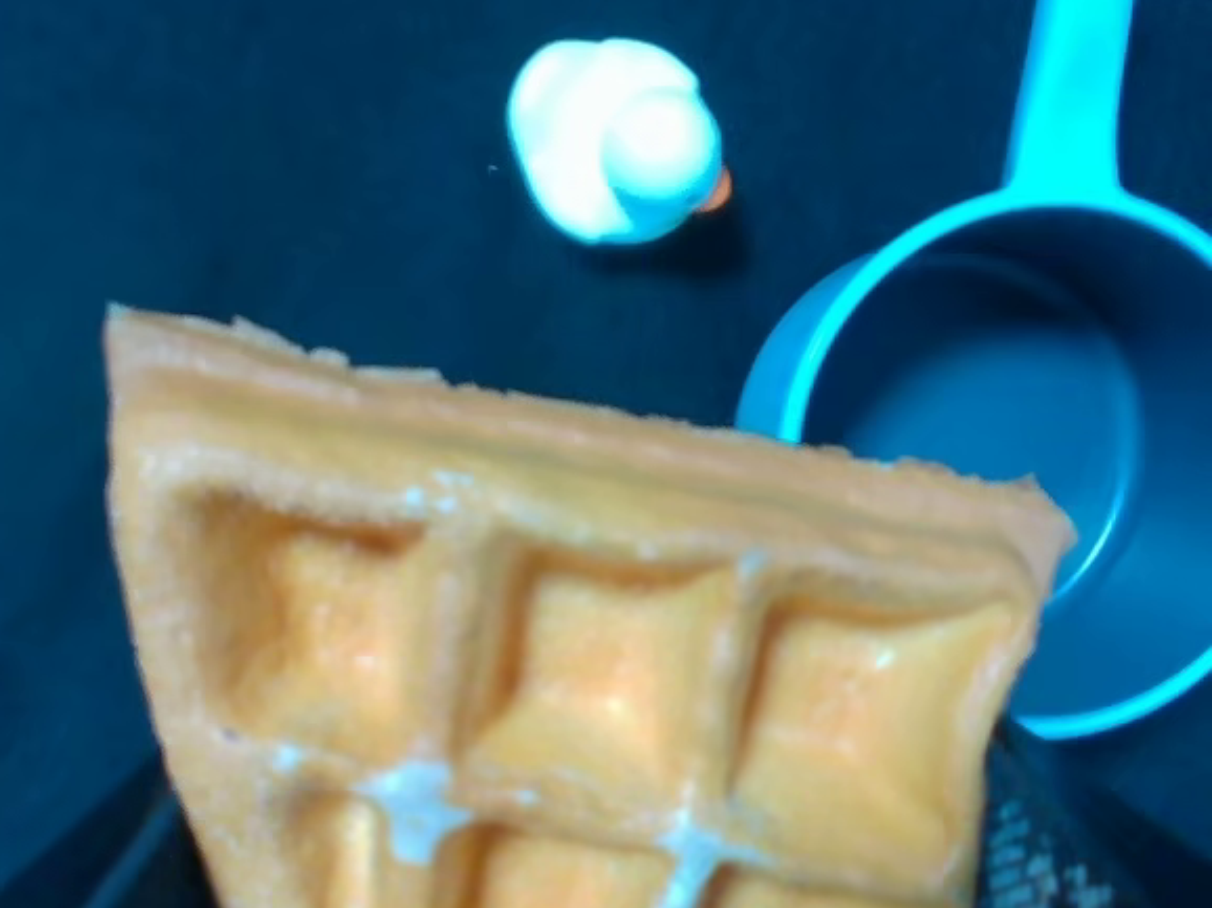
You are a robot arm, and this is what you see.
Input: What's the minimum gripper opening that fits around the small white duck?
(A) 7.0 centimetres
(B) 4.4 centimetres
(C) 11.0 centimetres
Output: B
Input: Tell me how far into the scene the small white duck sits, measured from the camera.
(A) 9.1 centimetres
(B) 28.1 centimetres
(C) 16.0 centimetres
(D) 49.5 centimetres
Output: B
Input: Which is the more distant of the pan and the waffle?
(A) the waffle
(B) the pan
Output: B
